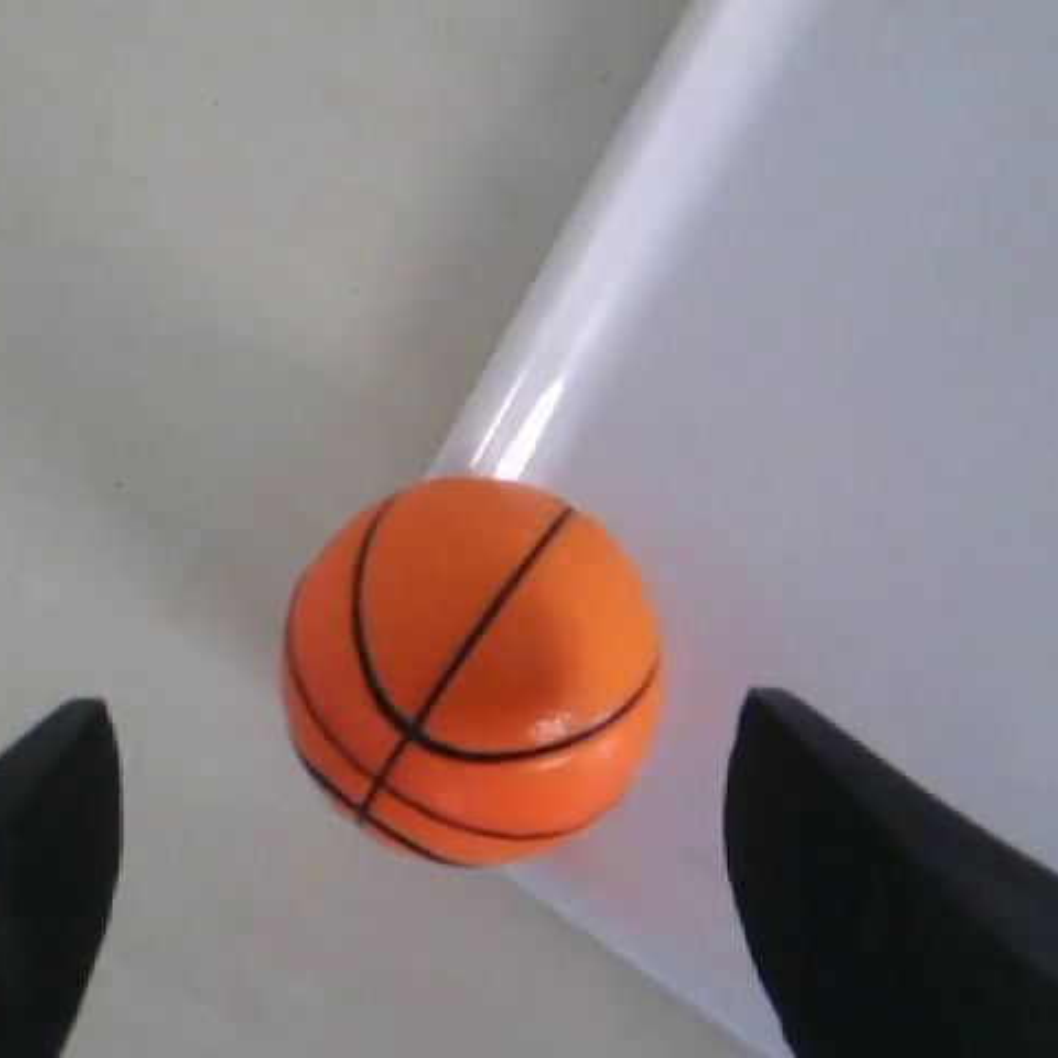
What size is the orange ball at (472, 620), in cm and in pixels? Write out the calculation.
True size ≈ 5.4 cm
Edge pixels: (472, 477), (472, 865)
Apparent size = 865 - 477 = 388 px
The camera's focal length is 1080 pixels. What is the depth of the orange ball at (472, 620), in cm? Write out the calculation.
Distance = focal length · true size / apparent size = 1080 · 5.4 / 388 = 15.0 cm
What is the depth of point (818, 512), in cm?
18.7
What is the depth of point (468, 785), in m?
0.14
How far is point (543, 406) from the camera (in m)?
0.20
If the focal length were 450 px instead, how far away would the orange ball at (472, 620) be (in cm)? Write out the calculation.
Distance = focal length · true size / apparent size = 450 · 5.4 / 388 = 6.3 cm
